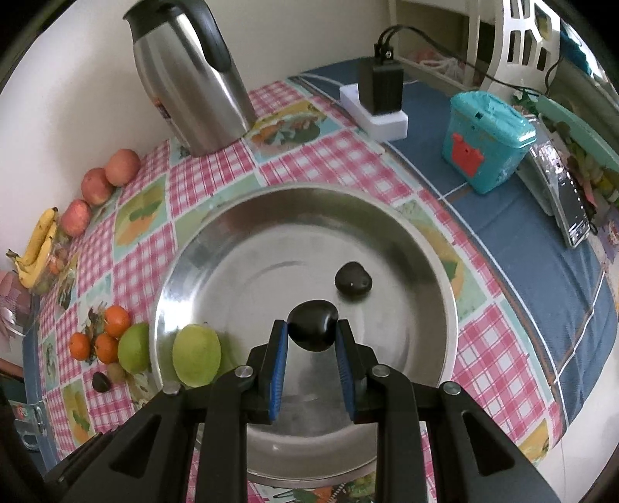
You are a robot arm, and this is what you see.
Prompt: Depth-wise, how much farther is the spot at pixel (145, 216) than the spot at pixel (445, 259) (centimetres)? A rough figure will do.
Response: 10 centimeters.

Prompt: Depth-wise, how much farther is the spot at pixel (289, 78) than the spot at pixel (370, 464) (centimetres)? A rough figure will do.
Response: 25 centimeters.

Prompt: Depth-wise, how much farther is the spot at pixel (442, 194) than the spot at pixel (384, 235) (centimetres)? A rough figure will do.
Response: 3 centimeters.

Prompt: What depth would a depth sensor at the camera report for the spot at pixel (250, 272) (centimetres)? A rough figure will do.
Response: 21 centimeters.

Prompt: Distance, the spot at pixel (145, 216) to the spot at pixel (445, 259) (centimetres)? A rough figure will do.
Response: 36 centimeters.

